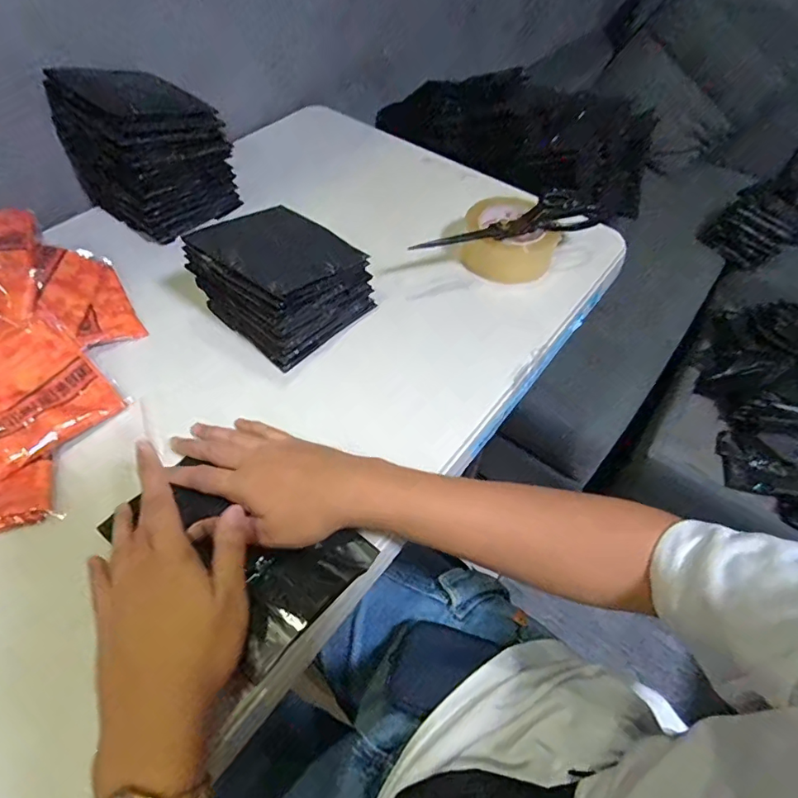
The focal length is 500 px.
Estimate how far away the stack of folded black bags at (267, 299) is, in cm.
52.8
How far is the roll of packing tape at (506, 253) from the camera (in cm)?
62.4
